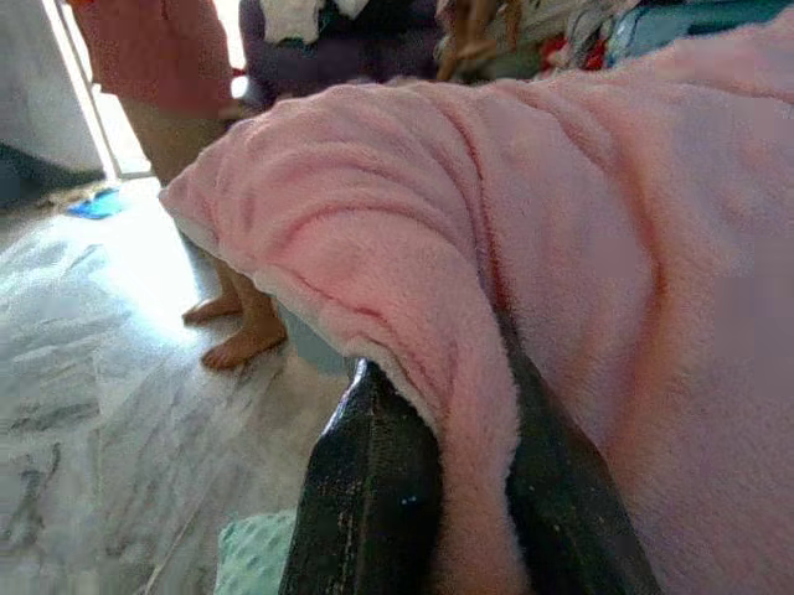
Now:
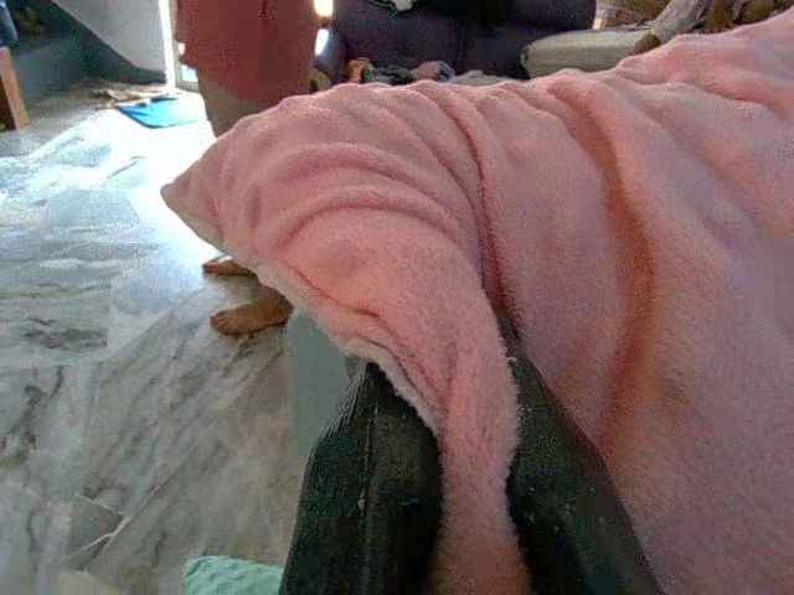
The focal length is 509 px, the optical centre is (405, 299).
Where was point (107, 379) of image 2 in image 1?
[107, 442]
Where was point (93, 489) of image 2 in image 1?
[115, 548]
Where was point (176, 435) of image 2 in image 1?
[192, 473]
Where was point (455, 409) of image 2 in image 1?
moved
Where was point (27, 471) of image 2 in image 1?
[40, 552]
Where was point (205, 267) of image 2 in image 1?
[185, 316]
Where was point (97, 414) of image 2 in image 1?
[104, 477]
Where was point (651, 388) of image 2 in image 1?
moved
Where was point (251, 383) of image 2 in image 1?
[257, 406]
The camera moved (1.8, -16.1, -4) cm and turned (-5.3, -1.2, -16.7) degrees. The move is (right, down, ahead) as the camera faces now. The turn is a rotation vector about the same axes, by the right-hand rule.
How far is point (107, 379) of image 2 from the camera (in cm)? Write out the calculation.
Match in image 1: (107, 442)
Lens distortion: small
Corrected for the turn = (107, 442) rotated by (5.3, 1.2, 16.7) degrees = (104, 305)
Parallax in y = 305 - 379 = -74 px
Pixels from centre = 305 - 299 = 6 px
Depth = (focal length * move down - pixels from centre * move ahead) / parallax = (509 * (-16.1) - 6 * (-4)) / (-74) = (-8194.9 - (-24)) / (-74) = -8170.9 / (-74) = 110.4 cm
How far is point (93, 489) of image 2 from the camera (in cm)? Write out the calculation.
Match in image 1: (115, 548)
Lens distortion: small
Corrected for the turn = (115, 548) rotated by (5.3, 1.2, 16.7) degrees = (88, 403)
Parallax in y = 403 - 489 = -86 px
Pixels from centre = 403 - 299 = 104 px
Depth = (focal length * move down - pixels from centre * move ahead) / parallax = (509 * (-16.1) - 104 * (-4)) / (-86) = (-8194.9 - (-416)) / (-86) = -7778.9 / (-86) = 90.5 cm
